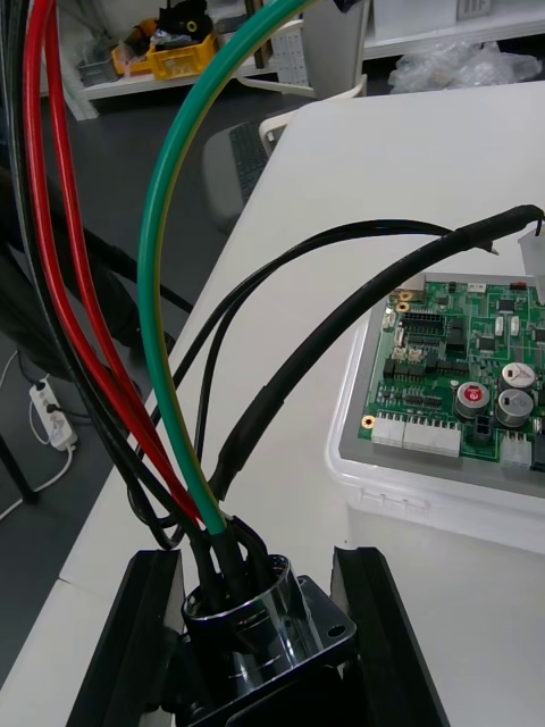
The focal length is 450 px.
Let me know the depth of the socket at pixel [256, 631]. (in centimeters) 8
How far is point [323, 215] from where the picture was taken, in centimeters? 65
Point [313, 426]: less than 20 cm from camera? no
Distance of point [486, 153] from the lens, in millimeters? 643
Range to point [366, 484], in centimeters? 32
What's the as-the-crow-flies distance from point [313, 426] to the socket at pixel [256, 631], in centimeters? 38
